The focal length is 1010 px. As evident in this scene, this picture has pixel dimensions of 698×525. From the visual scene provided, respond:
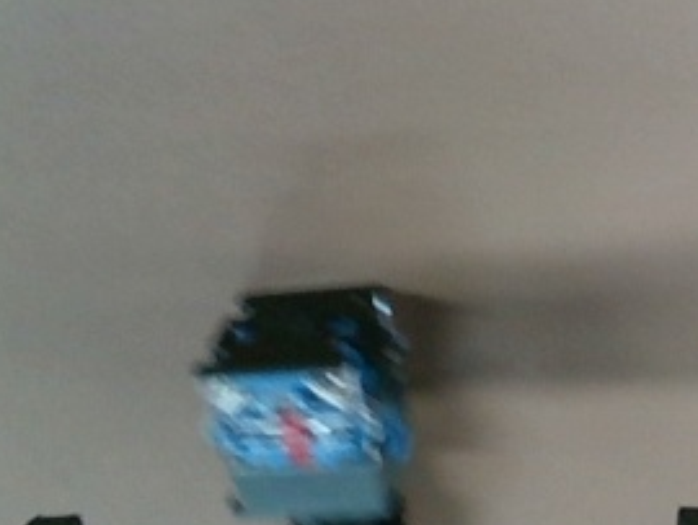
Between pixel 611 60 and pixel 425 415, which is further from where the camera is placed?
pixel 425 415

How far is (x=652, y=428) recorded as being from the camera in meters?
0.219

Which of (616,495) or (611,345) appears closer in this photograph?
(611,345)

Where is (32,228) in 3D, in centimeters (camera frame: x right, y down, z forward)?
(-7.0, -0.8, 23.0)

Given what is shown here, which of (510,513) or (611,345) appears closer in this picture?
(611,345)

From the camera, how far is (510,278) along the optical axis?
0.208 m

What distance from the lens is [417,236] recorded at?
0.208 meters

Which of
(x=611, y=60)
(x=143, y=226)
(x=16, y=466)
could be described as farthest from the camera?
(x=16, y=466)

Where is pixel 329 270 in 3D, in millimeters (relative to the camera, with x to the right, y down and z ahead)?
(-4, 1, 218)

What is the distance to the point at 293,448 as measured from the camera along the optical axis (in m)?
0.208

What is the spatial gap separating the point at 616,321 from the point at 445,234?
0.132ft

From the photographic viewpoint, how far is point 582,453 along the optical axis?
0.227 meters

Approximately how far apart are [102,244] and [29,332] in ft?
0.109

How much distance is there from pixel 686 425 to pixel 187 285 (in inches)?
4.48

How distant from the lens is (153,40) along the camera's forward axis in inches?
7.83

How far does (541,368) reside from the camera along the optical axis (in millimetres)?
218

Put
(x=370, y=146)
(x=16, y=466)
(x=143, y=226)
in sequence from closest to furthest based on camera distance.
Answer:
(x=370, y=146) < (x=143, y=226) < (x=16, y=466)

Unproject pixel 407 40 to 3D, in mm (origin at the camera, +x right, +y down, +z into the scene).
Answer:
(11, -42, 186)

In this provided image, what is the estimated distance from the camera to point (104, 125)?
0.695 ft

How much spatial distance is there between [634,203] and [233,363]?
0.086 m

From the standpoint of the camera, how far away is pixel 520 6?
177mm

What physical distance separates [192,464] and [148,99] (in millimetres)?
96

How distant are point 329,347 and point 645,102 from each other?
3.08 inches
